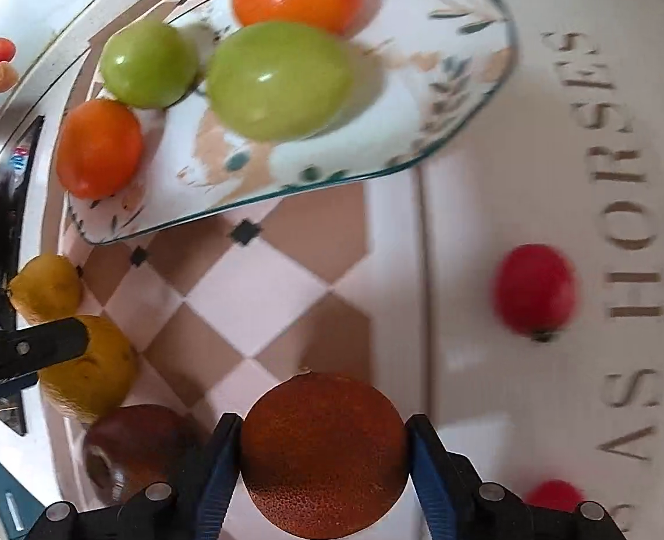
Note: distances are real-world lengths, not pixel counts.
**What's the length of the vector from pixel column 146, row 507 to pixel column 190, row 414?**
125 millimeters

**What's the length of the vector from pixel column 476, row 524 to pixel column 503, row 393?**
71 millimeters

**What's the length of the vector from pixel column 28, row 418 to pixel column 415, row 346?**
412 millimeters

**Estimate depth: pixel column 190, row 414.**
172 millimeters

